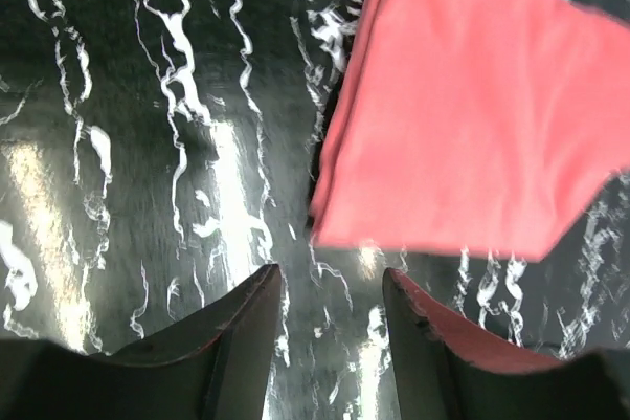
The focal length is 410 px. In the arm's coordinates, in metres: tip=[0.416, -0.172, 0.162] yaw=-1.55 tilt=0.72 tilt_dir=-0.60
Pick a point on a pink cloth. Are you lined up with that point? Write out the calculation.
Pink cloth: at (494, 97)
Spot straight below the gripper: (233, 191)
Offset right in the picture ~ 0.175 m
Offset up in the picture ~ 0.063 m
Picture right, in the arm's axes = (cos(yaw), sin(yaw)) = (cos(-1.55), sin(-1.55)) = (0.021, -1.000)
Picture up, in the arm's axes = (-sin(yaw), cos(yaw)) = (1.000, 0.021)
Move = offset right * picture right + offset up * picture up = 0.175 * (0.021, -1.000) + 0.063 * (1.000, 0.021) = (0.067, -0.174) m
New position = tip + move = (0.416, -0.172) + (0.067, -0.174) = (0.483, -0.346) m
Distance to move = sqrt(0.067**2 + (-0.174)**2) = 0.186 m
Lined up (within 0.02 m)? 0.186 >= 0.02, so no
